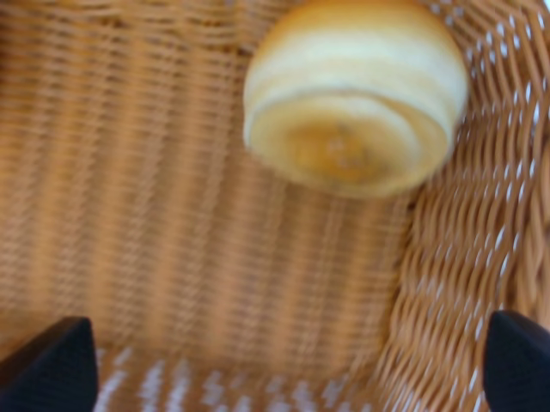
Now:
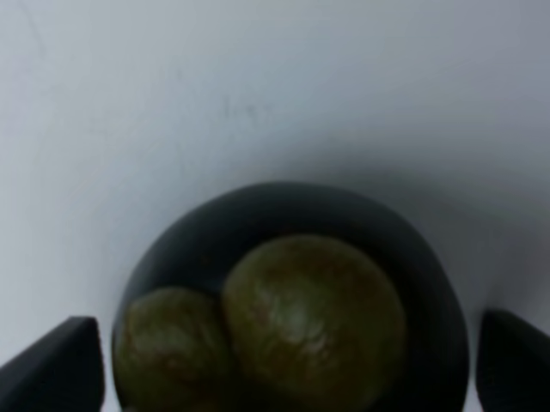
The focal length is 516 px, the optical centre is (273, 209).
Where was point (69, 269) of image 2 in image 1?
out of view
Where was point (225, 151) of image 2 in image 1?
out of view
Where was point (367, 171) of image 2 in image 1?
out of view
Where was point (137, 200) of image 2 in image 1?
out of view
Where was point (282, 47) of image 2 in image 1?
out of view
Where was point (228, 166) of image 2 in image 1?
out of view
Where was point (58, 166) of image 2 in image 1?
out of view
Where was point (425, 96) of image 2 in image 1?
out of view
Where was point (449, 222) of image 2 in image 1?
out of view
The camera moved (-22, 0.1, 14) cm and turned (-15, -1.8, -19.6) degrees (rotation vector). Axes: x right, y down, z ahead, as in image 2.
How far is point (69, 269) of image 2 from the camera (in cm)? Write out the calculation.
In image 1: out of view, so can't triangulate
Estimated depth ≈ 13.0 cm
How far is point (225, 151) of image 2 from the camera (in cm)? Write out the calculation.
In image 1: out of view, so can't triangulate
Estimated depth ≈ 11.8 cm
